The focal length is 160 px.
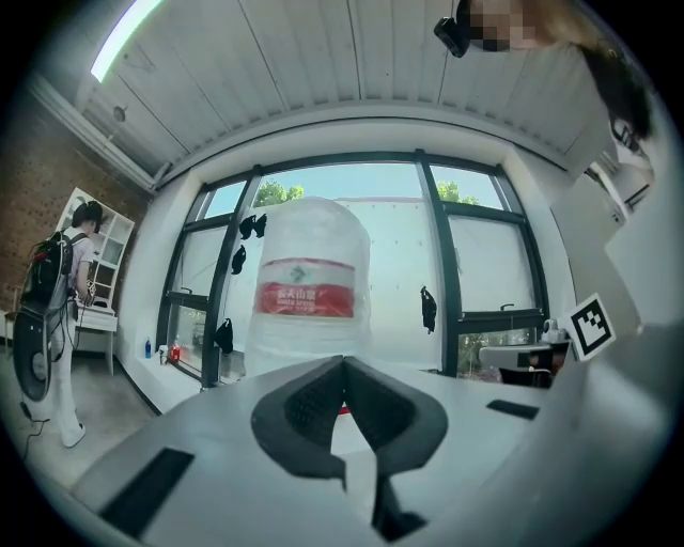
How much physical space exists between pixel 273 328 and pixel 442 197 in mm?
1518

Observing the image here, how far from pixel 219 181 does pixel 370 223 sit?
2.128 m

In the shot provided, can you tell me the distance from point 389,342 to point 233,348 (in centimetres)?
116.0

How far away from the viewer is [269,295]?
271 millimetres

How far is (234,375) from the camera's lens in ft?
3.404

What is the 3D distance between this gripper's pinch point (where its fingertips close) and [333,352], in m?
0.165

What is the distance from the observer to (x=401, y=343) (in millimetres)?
909

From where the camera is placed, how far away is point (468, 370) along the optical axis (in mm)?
787

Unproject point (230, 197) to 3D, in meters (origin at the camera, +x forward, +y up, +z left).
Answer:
(1.641, 0.944, 1.338)

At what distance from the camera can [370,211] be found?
1.209 metres

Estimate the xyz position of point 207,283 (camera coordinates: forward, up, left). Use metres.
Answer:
(1.234, -0.086, 1.205)

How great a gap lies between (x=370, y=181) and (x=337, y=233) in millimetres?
1278

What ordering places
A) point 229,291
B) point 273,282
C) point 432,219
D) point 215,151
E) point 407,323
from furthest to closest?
point 215,151
point 229,291
point 432,219
point 407,323
point 273,282

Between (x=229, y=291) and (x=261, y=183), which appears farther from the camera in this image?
(x=261, y=183)

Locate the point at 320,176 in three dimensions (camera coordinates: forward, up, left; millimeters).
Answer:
(1420, 946, 193)

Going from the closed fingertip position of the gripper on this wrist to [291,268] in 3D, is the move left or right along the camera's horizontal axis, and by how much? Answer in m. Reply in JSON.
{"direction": "left", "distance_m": 0.093}

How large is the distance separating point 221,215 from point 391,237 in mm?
1690

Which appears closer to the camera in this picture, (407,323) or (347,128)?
(407,323)

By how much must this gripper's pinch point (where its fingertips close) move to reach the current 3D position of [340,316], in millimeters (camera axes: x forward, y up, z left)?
(164, -20, 7)

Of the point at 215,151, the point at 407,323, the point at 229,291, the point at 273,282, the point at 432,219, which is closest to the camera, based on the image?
the point at 273,282

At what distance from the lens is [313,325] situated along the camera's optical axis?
0.253 meters

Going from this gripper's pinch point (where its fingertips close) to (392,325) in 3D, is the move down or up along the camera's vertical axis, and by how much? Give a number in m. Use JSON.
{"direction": "down", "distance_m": 0.264}

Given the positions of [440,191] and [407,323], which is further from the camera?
[440,191]

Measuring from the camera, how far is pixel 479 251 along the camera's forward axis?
0.954 meters

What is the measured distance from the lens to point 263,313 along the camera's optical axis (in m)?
0.265

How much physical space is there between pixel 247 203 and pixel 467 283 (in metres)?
2.022

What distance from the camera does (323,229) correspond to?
30.6 centimetres
